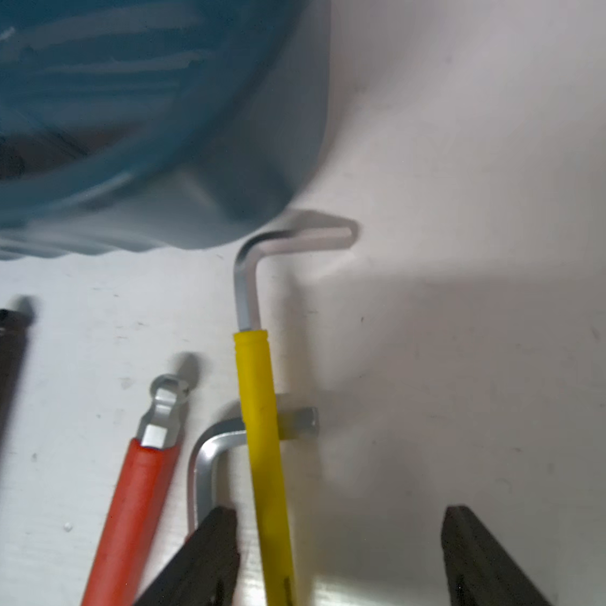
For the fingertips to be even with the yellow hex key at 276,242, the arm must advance 5.0 cm.
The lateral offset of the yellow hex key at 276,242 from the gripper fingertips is 2.0 cm left.
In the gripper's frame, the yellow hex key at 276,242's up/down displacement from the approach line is 5.7 cm up.
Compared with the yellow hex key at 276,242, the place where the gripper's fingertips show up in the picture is lower.
